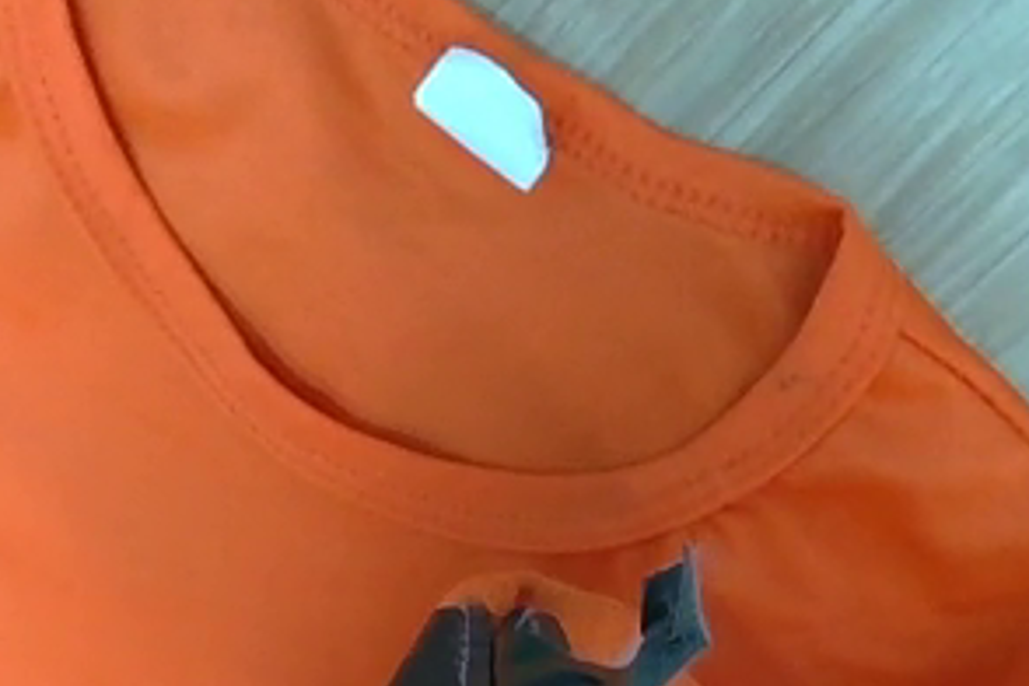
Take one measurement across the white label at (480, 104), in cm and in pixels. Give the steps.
Physical span ≈ 2.7 cm
Opposite edges: (432, 66), (546, 158)
Span in pixels = sqrt((546 - 432)^2 + (158 - 66)^2) = 146 px
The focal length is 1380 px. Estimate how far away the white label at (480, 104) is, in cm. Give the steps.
Depth = focal length * physical span / span in pixels = 1380 * 2.7 / 146 = 25.5 cm
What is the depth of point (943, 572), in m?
0.24
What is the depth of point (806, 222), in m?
0.24
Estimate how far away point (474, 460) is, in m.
0.27
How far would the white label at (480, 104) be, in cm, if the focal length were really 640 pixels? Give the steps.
Depth = focal length * physical span / span in pixels = 640 * 2.7 / 146 = 11.8 cm
